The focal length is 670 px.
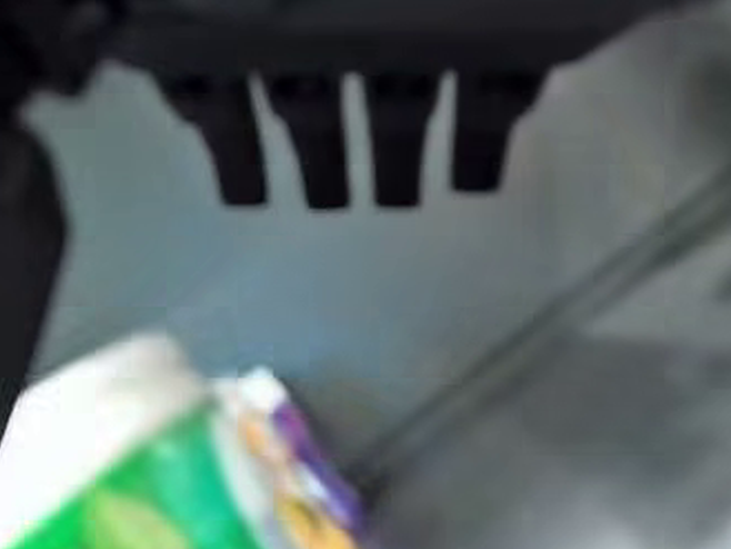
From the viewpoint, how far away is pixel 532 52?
7.1 cm

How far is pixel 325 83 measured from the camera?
0.09 metres

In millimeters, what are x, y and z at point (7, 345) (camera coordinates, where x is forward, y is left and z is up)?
(71, 37, -7)

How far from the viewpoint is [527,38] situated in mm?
67

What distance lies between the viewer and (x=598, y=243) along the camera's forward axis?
0.37 m

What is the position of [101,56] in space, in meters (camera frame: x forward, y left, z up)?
(0.067, 0.027, 0.022)

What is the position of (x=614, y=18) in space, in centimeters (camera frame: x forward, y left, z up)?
(6.2, -2.4, 2.4)

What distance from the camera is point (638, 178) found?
1.227 ft

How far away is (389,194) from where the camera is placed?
124 millimetres

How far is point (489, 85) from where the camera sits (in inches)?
3.62

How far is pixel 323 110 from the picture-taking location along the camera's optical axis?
98 mm

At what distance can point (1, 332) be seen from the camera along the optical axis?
0.07 meters
